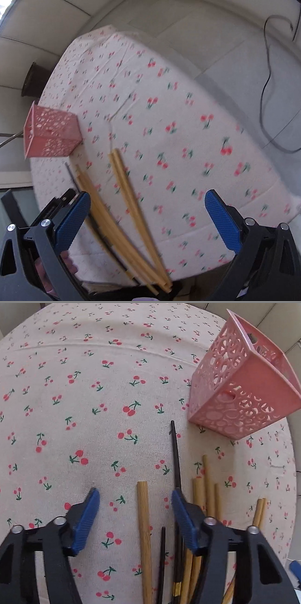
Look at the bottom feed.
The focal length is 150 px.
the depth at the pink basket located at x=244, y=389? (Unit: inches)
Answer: 3.4 in.
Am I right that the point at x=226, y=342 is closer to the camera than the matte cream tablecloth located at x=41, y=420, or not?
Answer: Yes.
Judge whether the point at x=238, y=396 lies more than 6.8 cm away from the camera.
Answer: Yes.
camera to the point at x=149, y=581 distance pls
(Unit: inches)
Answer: 4.2 in.
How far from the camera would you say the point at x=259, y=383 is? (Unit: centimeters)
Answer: 7.3 cm.
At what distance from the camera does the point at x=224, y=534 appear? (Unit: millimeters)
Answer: 67 mm.
